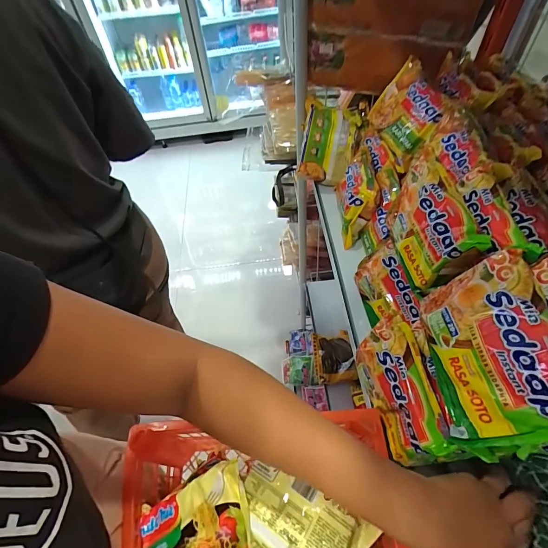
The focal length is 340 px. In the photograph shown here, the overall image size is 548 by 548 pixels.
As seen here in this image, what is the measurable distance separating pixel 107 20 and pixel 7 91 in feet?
7.345

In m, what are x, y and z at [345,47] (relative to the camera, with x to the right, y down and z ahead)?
(0.111, -0.353, 0.526)

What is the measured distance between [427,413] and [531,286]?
0.136 metres

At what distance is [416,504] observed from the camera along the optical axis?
258 millimetres

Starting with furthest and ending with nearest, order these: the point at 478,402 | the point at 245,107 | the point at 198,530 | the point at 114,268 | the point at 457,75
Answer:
1. the point at 245,107
2. the point at 114,268
3. the point at 457,75
4. the point at 198,530
5. the point at 478,402

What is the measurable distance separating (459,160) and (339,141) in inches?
9.36

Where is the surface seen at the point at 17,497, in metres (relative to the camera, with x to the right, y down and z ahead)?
(-0.143, 0.125, 0.189)

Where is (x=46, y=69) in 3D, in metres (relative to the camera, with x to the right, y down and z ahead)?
(-0.302, -0.272, 0.449)

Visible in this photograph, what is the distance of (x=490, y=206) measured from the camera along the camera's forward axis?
326 millimetres

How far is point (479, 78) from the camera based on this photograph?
0.478m

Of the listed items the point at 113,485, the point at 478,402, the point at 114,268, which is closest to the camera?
the point at 478,402

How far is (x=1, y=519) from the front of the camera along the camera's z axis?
18.1 cm

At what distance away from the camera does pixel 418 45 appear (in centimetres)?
53.3

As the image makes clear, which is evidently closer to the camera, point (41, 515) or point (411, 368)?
point (41, 515)

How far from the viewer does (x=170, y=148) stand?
2398 millimetres

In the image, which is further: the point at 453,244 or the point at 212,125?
the point at 212,125

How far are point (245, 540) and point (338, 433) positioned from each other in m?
0.123

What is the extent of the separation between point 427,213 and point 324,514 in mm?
319

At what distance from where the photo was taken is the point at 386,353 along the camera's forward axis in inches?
13.66

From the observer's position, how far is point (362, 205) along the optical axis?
487 millimetres

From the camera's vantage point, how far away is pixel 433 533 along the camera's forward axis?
25.1cm

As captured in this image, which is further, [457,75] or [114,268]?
[114,268]

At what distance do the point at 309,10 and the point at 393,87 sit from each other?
0.177 metres
